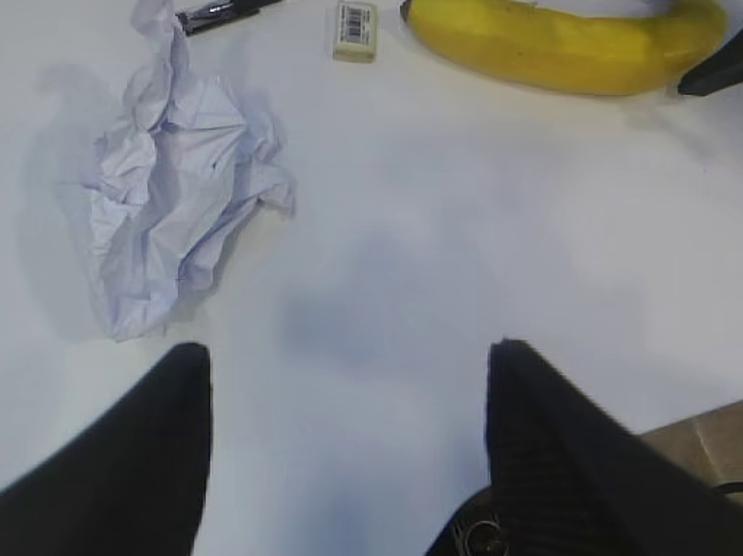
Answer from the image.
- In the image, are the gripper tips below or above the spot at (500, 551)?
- In the image, the gripper tips are above the spot at (500, 551).
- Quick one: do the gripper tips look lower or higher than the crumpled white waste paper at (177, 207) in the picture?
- The gripper tips are lower in the picture.
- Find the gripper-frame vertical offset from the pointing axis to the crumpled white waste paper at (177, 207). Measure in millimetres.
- For the arm to point straight at the crumpled white waste paper at (177, 207), its up/down shift in the tool frame is 36 millimetres down.
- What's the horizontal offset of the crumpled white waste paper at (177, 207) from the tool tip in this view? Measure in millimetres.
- Close to 70 millimetres left.
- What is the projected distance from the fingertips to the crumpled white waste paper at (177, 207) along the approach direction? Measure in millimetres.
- The crumpled white waste paper at (177, 207) is 177 millimetres ahead.
